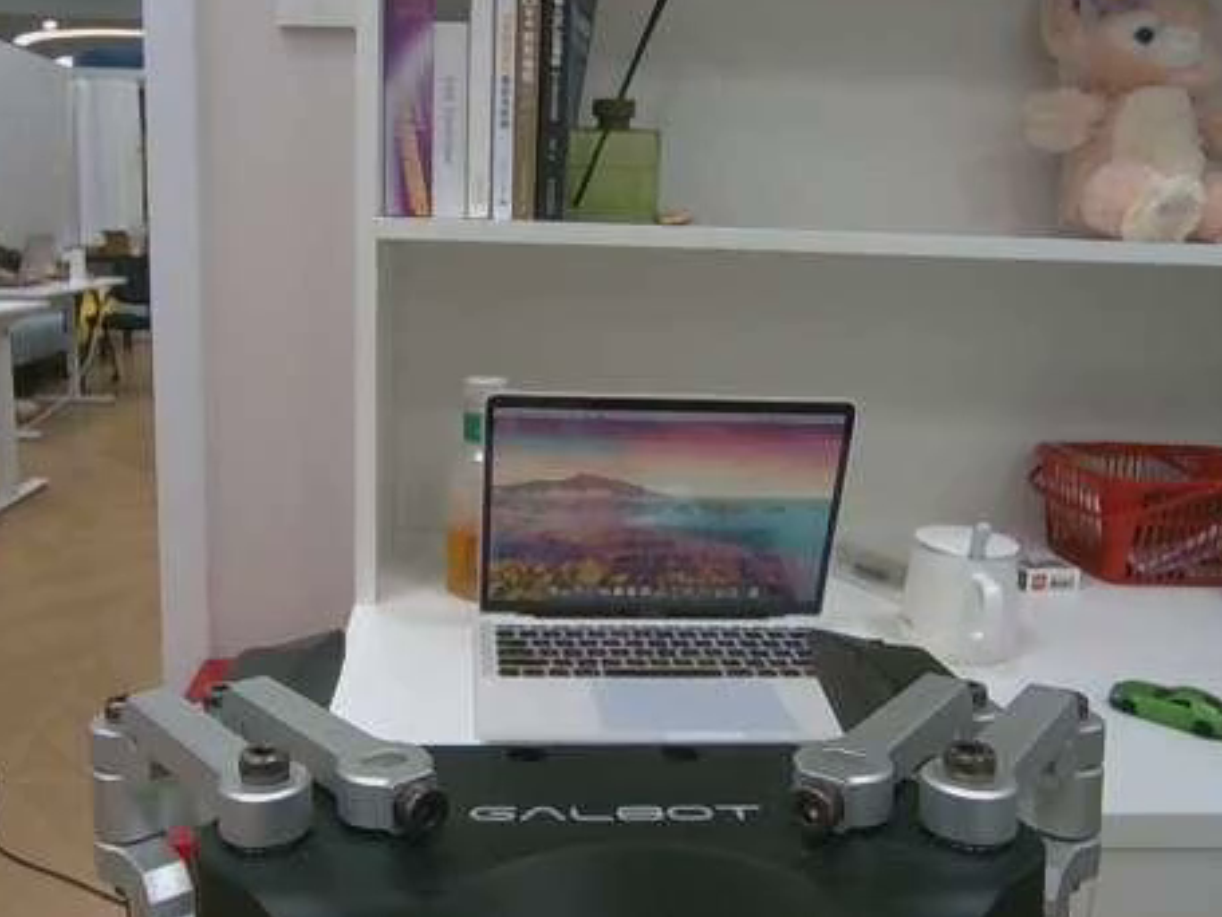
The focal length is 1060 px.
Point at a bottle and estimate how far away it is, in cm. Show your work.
Location: (454, 551)
Endpoints: (457, 595), (484, 377)
Apparent span = √((484 - 457)² + (595 - 377)²) = 220 px
Physical span ≈ 20.5 cm
Distance from the camera = focal length · physical span / apparent span = 1060 · 20.5 / 220 = 98.8 cm
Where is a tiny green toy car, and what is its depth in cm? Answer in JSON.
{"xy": [1199, 711], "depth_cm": 74.9}
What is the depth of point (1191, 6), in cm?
102.7
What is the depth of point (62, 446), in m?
4.718
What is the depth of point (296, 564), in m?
1.201
